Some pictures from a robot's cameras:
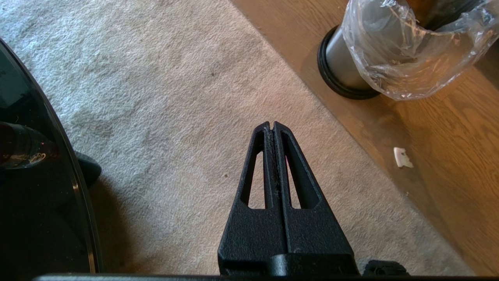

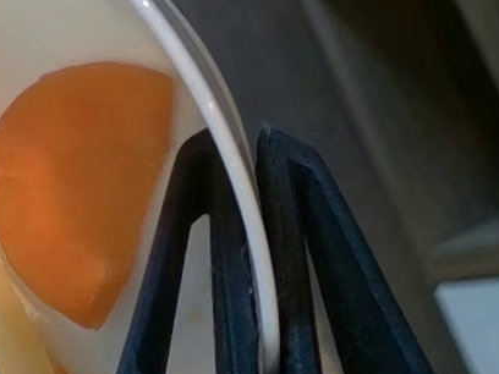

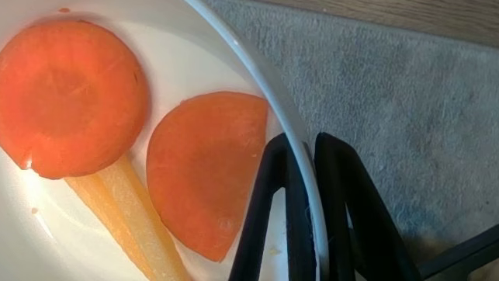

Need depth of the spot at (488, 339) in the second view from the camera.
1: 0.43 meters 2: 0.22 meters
1
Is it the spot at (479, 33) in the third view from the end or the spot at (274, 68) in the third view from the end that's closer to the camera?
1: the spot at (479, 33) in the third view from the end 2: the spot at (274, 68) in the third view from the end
1
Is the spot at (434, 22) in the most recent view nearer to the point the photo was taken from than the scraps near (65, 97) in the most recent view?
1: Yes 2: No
2
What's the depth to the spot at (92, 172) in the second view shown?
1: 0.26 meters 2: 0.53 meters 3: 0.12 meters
3
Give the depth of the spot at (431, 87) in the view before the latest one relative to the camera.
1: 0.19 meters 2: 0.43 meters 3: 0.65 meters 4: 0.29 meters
2
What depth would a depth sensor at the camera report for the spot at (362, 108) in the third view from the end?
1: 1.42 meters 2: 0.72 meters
2
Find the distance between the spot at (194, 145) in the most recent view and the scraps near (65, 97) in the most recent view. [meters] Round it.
0.04 meters.
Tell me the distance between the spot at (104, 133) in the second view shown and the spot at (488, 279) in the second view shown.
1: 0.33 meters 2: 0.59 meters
1
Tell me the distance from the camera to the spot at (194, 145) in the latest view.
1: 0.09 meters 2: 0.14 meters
2
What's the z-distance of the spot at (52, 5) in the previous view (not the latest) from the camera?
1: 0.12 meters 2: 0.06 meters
1
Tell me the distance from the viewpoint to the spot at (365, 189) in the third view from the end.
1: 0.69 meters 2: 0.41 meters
1
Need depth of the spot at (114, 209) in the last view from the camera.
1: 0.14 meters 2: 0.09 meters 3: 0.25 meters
1
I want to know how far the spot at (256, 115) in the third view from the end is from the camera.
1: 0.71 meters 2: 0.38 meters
1
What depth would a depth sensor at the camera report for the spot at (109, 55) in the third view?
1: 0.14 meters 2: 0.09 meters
1
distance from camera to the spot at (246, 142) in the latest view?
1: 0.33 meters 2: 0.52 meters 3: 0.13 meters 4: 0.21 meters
3
